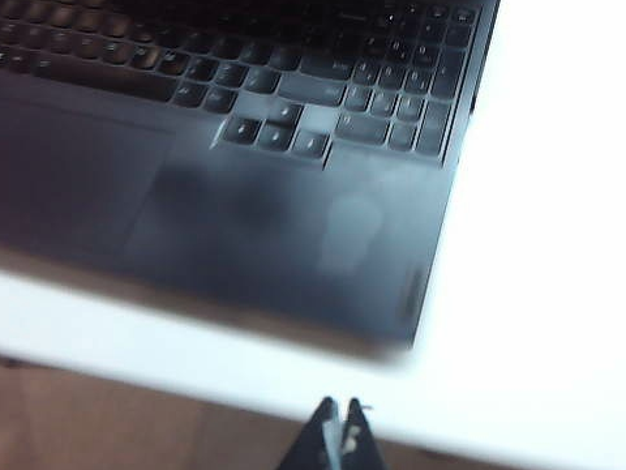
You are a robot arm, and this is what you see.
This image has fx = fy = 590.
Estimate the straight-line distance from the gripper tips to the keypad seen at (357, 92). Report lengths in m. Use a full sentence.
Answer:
Right now, the keypad seen at (357, 92) is 0.263 metres from the gripper tips.
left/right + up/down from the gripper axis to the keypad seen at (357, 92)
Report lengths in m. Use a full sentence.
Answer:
The gripper should go 0.016 metres to the left and 0.060 metres down.
